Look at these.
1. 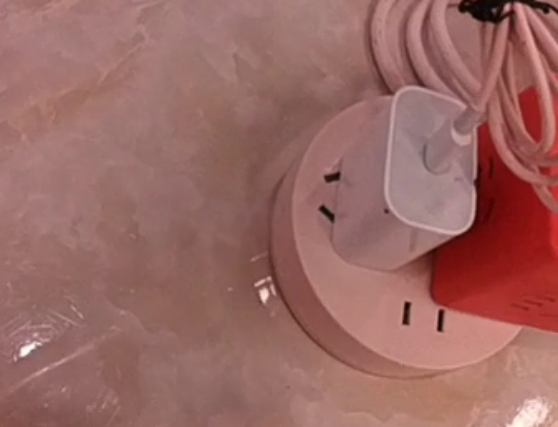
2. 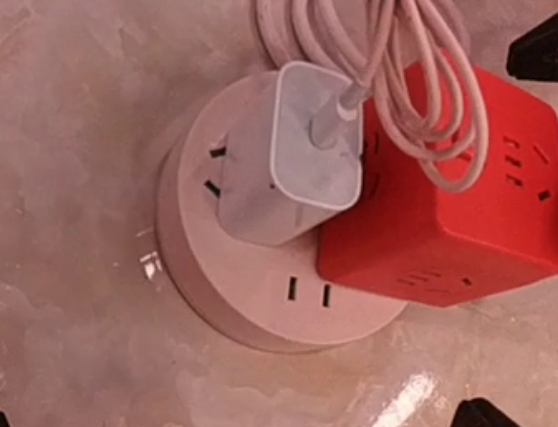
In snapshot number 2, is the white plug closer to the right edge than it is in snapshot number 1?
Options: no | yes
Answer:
no
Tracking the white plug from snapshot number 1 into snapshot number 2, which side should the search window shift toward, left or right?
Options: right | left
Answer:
left
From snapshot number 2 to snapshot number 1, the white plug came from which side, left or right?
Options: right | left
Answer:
left
